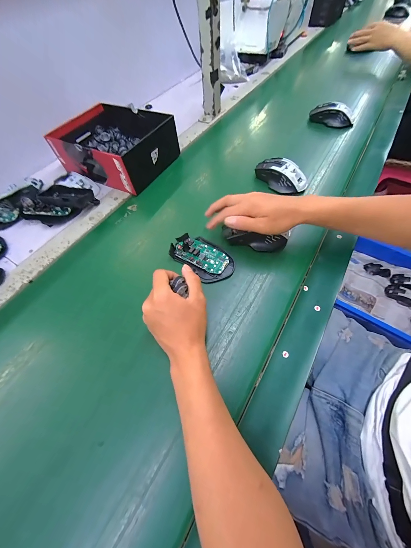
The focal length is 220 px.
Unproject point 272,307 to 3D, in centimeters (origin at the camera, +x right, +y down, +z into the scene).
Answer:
(10.2, 5.1, 32.7)

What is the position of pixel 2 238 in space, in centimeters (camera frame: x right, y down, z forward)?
(-41.6, -7.4, 44.5)

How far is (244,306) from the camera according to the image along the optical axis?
1.080 feet

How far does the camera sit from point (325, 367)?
416mm

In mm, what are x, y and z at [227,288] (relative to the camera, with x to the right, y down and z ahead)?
(35, 23, 347)

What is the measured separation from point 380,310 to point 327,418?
2.300ft

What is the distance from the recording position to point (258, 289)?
34.3cm

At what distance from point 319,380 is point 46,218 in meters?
0.63

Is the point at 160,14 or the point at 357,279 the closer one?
the point at 160,14

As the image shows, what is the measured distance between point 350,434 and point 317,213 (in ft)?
1.14

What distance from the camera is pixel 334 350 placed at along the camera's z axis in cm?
42.4

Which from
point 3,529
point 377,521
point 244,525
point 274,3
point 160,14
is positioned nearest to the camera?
point 244,525

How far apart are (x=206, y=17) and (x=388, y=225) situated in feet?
1.96

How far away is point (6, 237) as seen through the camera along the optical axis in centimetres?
44.7

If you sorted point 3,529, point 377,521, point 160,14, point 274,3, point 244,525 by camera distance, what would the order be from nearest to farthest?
point 244,525 → point 3,529 → point 377,521 → point 160,14 → point 274,3

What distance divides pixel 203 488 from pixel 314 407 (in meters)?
0.28

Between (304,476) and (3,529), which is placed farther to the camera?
(304,476)

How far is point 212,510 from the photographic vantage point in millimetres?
186

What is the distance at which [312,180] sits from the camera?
47.5 cm

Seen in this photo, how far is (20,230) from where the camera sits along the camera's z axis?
1.486 feet

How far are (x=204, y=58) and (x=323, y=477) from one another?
90.7 cm

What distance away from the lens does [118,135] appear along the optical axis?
0.58 meters
